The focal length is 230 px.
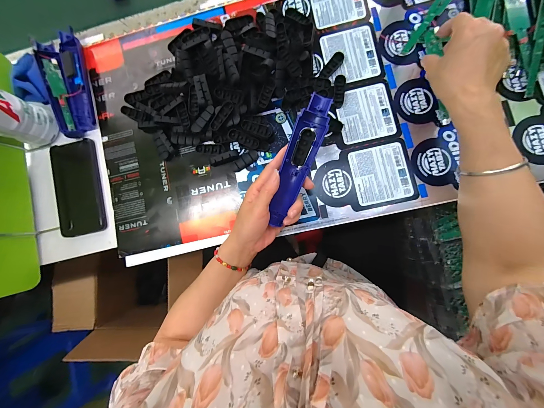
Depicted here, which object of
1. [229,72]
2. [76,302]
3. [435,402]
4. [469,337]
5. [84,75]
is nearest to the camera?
[435,402]

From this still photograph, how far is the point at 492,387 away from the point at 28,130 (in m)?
0.626

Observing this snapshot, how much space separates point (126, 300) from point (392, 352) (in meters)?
1.063

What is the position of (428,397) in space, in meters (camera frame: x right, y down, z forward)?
(0.113, 0.141, 0.170)

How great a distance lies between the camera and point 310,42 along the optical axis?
35.4 centimetres

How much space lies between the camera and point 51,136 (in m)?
0.404

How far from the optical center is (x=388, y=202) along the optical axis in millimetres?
346

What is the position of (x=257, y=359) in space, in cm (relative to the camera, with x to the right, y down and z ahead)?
(-1.3, 13.8, 20.7)

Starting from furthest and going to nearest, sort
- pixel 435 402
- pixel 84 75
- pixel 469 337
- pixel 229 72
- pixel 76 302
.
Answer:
1. pixel 76 302
2. pixel 84 75
3. pixel 229 72
4. pixel 469 337
5. pixel 435 402

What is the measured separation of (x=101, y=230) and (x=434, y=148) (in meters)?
0.543

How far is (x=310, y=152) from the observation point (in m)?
0.308

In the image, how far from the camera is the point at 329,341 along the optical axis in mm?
210

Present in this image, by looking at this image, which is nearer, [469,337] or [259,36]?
[469,337]

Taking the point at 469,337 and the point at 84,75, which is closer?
the point at 469,337

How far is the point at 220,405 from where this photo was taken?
0.181m

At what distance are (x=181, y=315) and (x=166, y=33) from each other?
0.459 metres

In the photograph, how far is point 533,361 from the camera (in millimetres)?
179

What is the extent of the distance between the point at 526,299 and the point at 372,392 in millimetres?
172

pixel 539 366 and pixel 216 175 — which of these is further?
pixel 216 175

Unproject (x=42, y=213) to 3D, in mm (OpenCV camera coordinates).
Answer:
(-396, 16, 405)

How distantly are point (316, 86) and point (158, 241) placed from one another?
0.351 m

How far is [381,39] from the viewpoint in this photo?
0.369 meters

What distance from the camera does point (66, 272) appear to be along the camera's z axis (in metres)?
0.902
